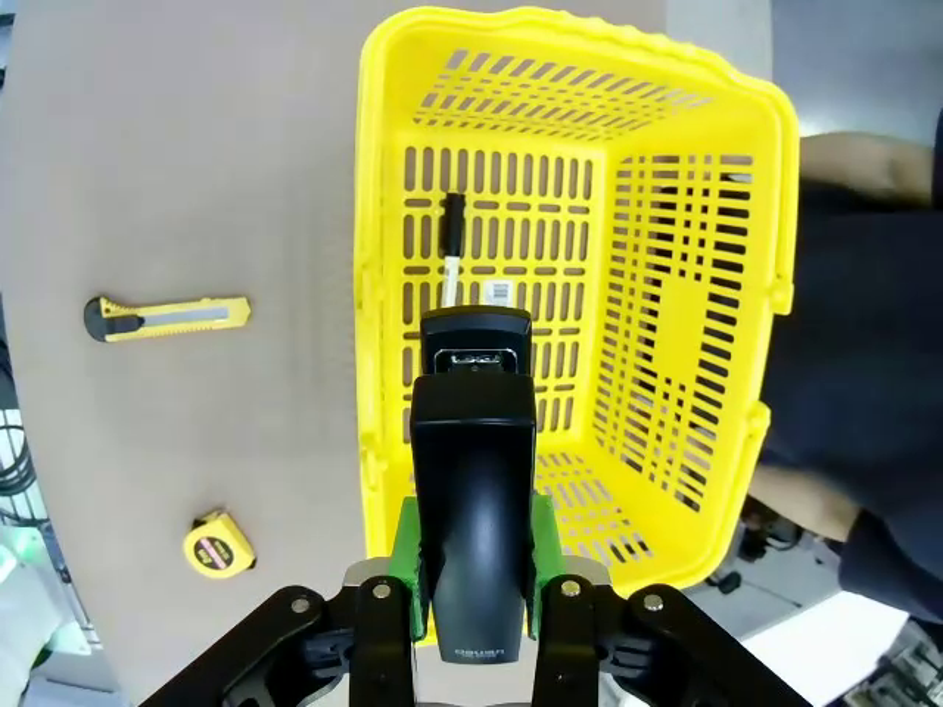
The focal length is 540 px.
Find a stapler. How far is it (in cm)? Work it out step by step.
Location: (472, 488)
Edges: (416, 484), (532, 484)
Size in pixels = 532 - 416 = 116 px
True size ~ 2.5 cm
Distance from the camera = focal length * true size / size in pixels = 540 * 2.5 / 116 = 11.6 cm
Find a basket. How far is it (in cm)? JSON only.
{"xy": [379, 295], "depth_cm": 23.6}
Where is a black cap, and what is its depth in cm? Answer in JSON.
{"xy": [453, 243], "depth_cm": 40.7}
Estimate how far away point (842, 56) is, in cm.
147.4
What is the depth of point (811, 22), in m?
1.396
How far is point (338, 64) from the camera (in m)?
0.359
